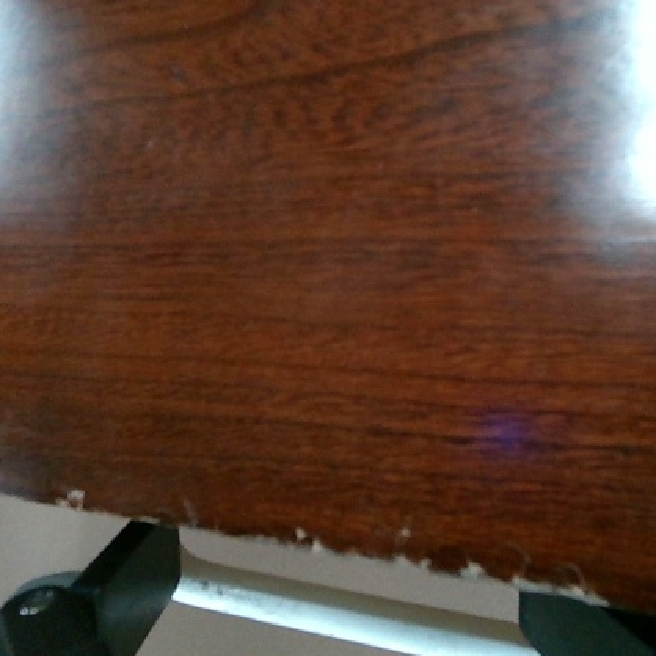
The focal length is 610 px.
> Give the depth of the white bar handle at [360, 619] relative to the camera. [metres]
approximately 0.160 m
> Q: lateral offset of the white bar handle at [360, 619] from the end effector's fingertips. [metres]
right: 0.001 m
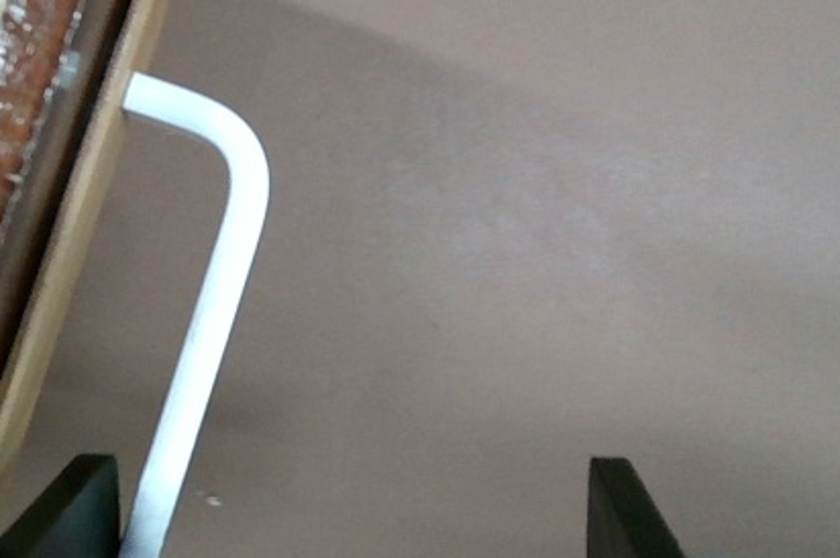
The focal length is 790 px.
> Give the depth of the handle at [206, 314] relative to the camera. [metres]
approximately 0.138 m
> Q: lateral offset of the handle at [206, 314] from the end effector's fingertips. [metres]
left: 0.025 m
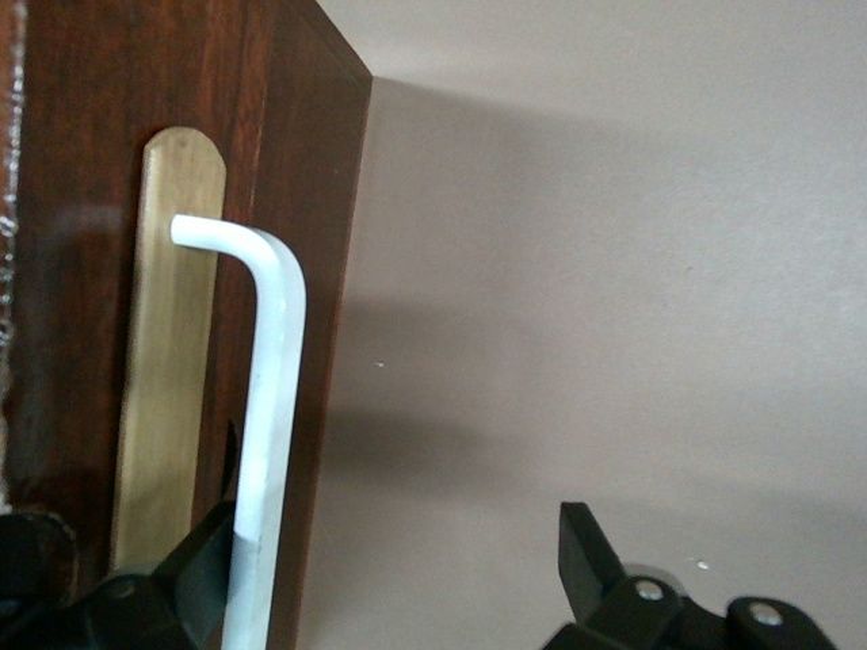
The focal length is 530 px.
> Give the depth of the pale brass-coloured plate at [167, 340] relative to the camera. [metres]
approximately 0.134 m
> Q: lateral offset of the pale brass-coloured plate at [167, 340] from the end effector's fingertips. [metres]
left: 0.059 m
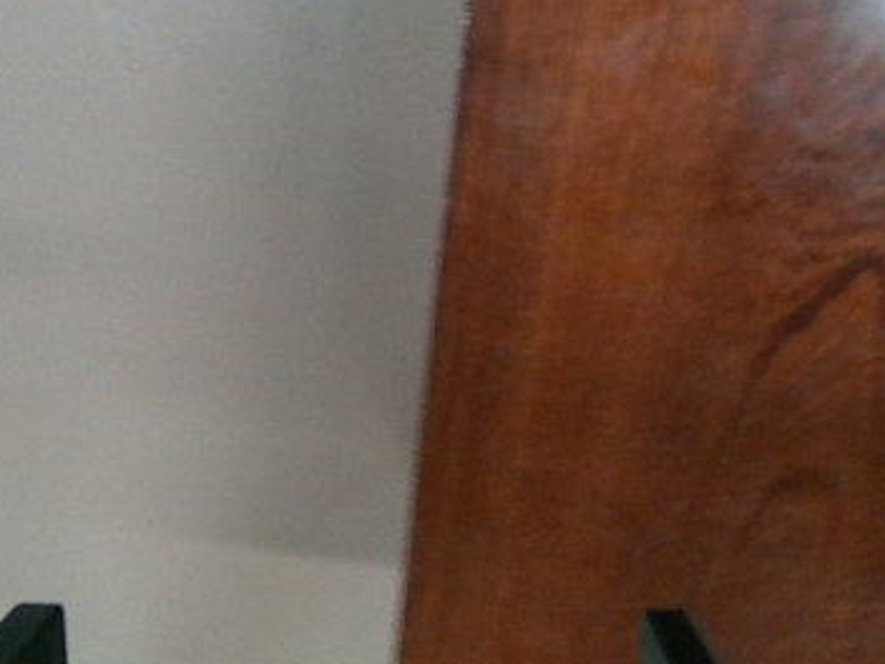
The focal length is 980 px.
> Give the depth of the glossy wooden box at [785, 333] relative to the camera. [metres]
approximately 0.365 m
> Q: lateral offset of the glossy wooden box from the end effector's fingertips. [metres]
right: 0.150 m
